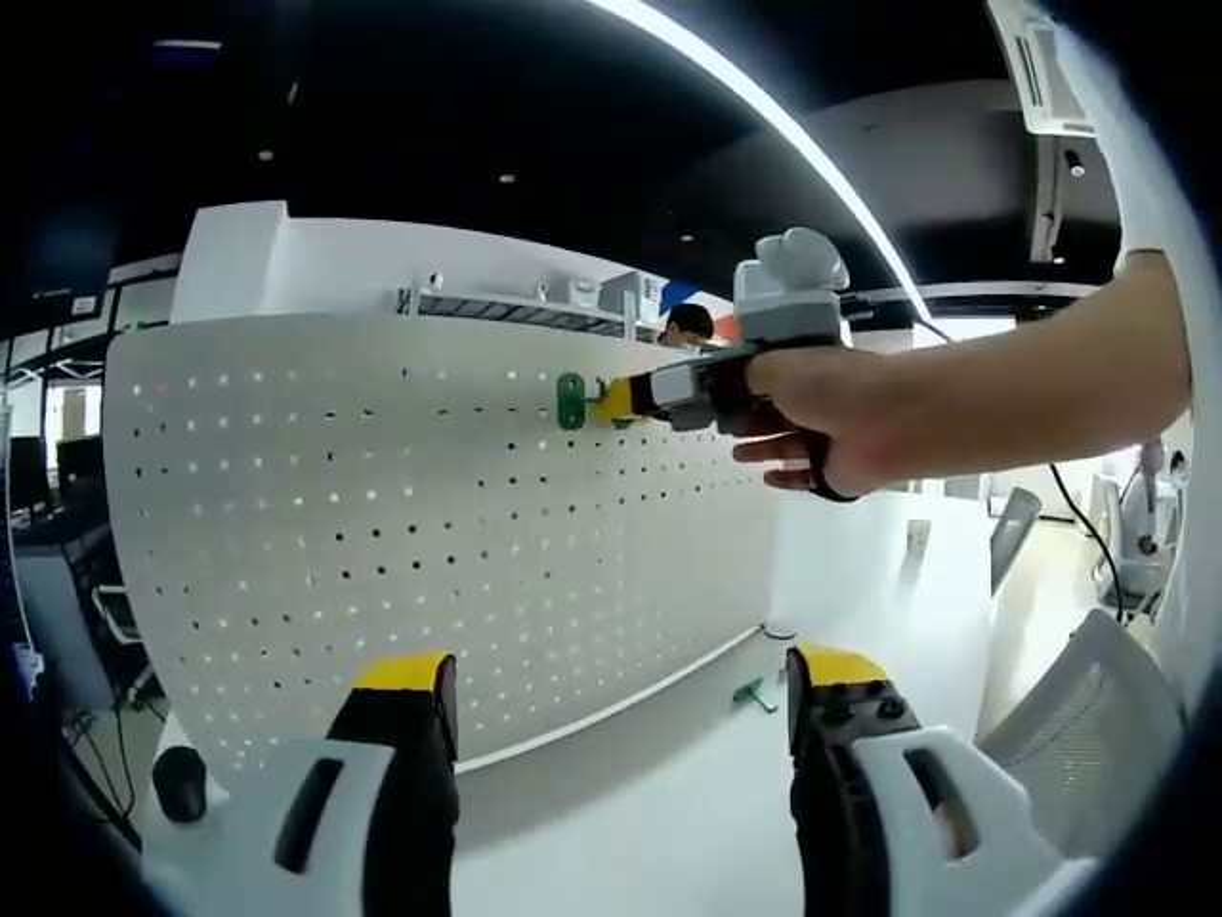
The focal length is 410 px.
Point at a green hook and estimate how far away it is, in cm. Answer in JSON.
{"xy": [569, 402], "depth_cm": 31.1}
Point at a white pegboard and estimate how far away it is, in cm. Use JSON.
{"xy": [382, 514], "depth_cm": 22.9}
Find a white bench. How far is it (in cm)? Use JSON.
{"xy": [669, 784], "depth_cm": 26.7}
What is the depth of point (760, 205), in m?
2.650
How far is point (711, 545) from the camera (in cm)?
44.5
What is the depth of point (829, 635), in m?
0.499
